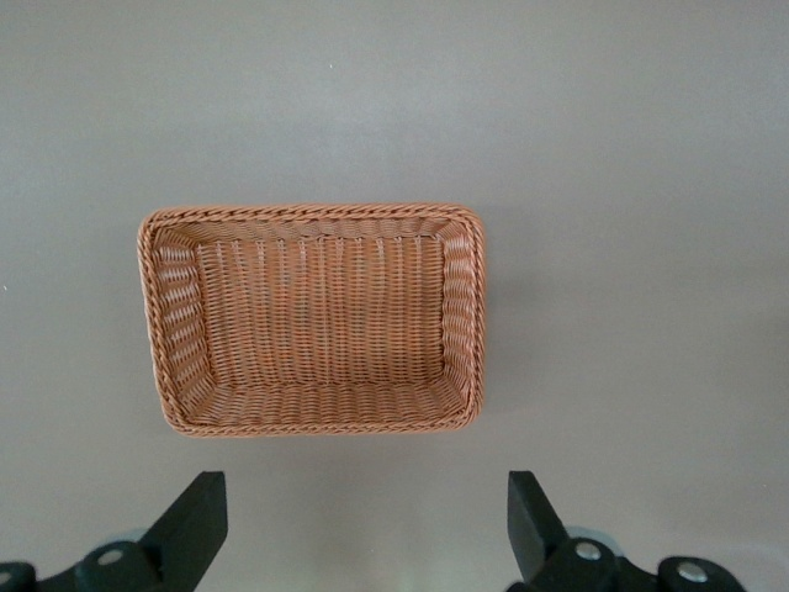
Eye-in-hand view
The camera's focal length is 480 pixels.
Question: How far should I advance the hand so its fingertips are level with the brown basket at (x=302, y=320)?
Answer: Estimated 38.4 centimetres.

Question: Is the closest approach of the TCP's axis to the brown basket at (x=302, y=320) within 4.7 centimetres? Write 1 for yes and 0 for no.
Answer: 0

